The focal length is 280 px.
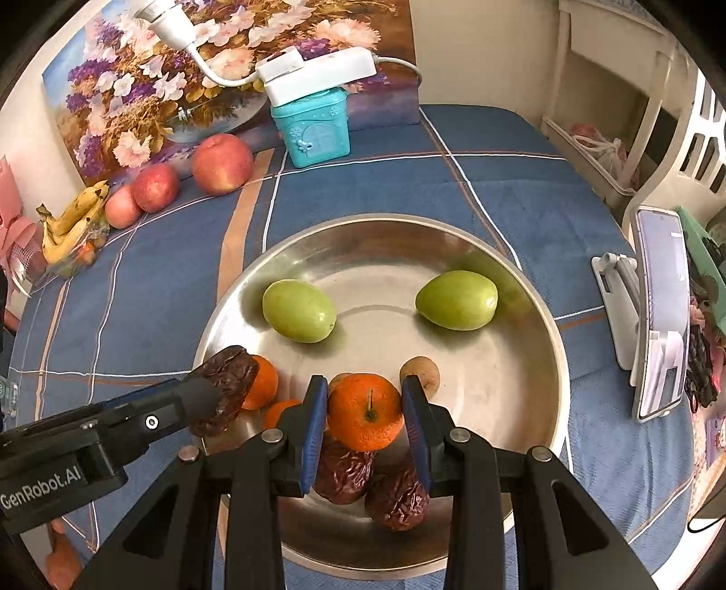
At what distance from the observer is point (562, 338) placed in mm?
166

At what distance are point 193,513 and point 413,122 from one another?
424mm

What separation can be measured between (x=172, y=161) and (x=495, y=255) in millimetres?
446

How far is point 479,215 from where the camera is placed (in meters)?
0.224

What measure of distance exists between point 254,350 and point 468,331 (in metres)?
0.149

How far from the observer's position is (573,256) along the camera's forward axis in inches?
7.70

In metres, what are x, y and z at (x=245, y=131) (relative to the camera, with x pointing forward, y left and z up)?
(0.300, 0.161, 0.248)

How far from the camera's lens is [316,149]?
0.886 feet

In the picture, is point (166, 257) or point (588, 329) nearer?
point (588, 329)

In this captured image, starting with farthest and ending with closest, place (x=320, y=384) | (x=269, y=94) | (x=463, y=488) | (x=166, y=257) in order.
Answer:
(x=166, y=257) → (x=269, y=94) → (x=320, y=384) → (x=463, y=488)

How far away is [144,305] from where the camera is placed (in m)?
0.224

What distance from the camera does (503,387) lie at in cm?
15.6

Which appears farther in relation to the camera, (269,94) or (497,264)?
(269,94)

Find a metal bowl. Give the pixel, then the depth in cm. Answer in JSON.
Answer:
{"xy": [540, 313], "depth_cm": 14.6}

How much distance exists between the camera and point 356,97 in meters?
0.281

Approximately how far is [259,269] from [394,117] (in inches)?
11.23

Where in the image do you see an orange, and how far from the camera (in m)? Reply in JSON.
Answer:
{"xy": [365, 418], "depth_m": 0.110}

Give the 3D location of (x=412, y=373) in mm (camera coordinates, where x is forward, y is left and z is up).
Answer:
(151, -28, -34)

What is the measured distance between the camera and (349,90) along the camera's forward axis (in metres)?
0.272
